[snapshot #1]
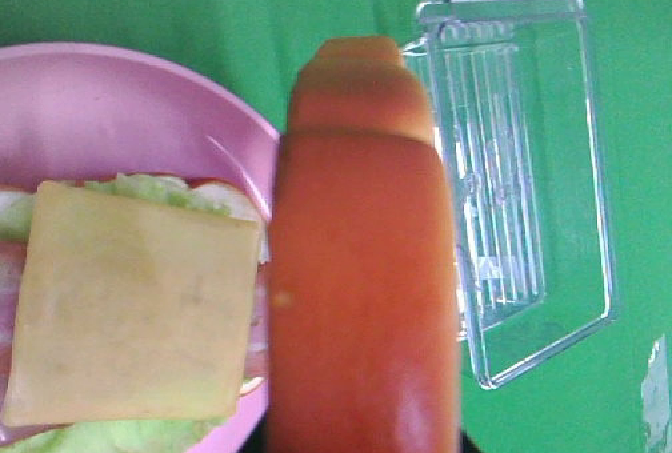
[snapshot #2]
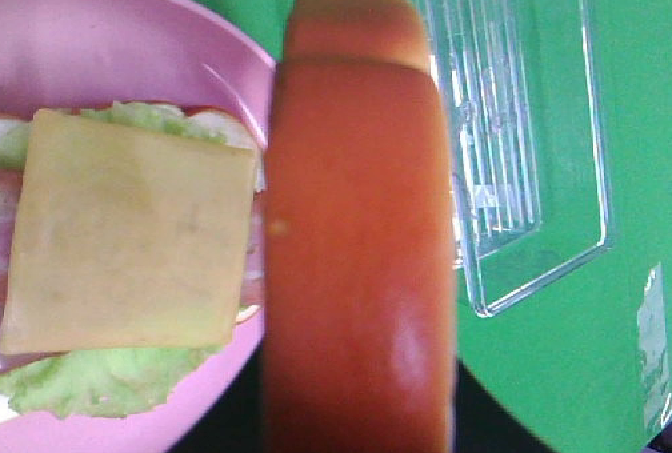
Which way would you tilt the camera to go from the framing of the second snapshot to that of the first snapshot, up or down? up
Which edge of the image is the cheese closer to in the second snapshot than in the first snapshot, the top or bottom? top
